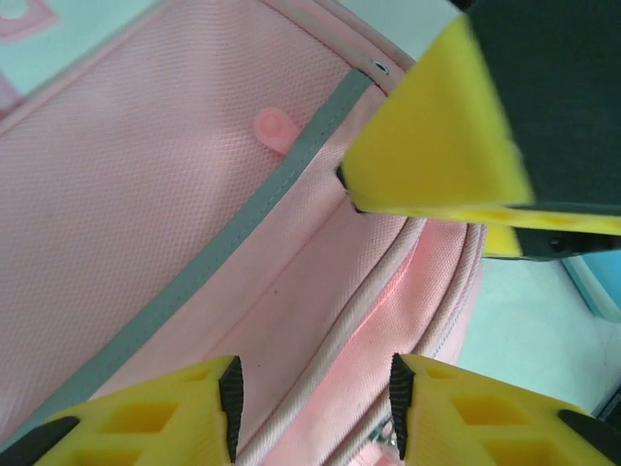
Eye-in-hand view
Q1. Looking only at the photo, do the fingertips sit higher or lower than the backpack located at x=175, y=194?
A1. The fingertips are lower in the photo.

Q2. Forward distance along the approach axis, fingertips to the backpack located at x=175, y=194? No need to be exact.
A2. Looks like 8 centimeters.

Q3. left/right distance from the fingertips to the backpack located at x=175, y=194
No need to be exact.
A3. 6 centimeters to the left, more or less.

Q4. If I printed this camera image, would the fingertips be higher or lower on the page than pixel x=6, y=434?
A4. The fingertips are higher in the camera image.

